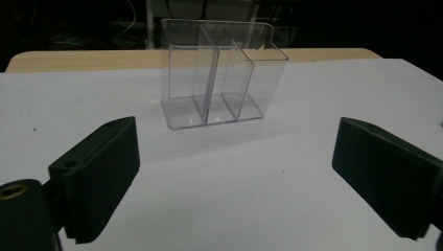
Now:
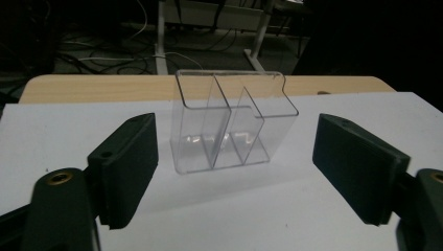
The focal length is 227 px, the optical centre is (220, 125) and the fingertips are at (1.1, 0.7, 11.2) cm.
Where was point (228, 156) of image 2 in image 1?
[220, 113]
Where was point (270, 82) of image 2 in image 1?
[258, 32]
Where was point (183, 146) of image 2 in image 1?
[174, 105]
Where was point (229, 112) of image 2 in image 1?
[216, 54]
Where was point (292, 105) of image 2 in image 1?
[281, 52]
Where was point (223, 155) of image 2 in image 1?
[215, 112]
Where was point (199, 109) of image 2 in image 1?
[185, 49]
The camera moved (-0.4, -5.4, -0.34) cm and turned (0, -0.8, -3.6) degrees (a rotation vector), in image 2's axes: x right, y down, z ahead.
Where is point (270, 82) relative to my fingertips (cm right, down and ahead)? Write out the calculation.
In image 1: (258, 32)
Lens distortion: small
With the camera's turn undone = (258, 32) rotated by (0, 0.8, 3.6) degrees = (267, 34)
Shift in y = 34 − 82 = -48 px
Pixels from centre = 34 − 125 = -91 px
Depth = (focal length × move down − pixels from centre × move ahead) / shift = (227 × (-5.4) − (-91) × (-0.34)) / (-48) = (-1225.8 − 30.94) / (-48) = -1256.74 / (-48) = 26.2 cm
Right of the camera = (x − centre x) × depth / focal length = (270 − 220) × 26.2 / 227 = 5.8 cm
Down from the camera = (y − centre y) × depth / focal length = (82 − 125) × 26.2 / 227 = -5.0 cm
Offset = (right, down, depth) − fingertips = (5.8, -5.0, 26.2) − (1.1, 0.7, 11.2) = (4.7, -5.7, 15.0) cm
Would closing now pinch that exact spot? no
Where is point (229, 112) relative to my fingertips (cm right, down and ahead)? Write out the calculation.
In image 1: (216, 54)
Lens distortion: small
With the camera's turn undone = (216, 54) rotated by (0, 0.8, 3.6) degrees = (224, 54)
Shift in y = 54 − 112 = -58 px
Pixels from centre = 54 − 125 = -71 px
Depth = (focal length × move down − pixels from centre × move ahead) / shift = (227 × (-5.4) − (-71) × (-0.34)) / (-58) = (-1225.8 − 24.14) / (-58) = -1249.94 / (-58) = 21.6 cm
Right of the camera = (x − centre x) × depth / focal length = (229 − 220) × 21.6 / 227 = 0.9 cm
Down from the camera = (y − centre y) × depth / focal length = (112 − 125) × 21.6 / 227 = -1.2 cm
Offset = (right, down, depth) − fingertips = (0.9, -1.2, 21.6) − (1.1, 0.7, 11.2) = (-0.2, -1.9, 10.4) cm
Would closing now pinch that exact spot? no
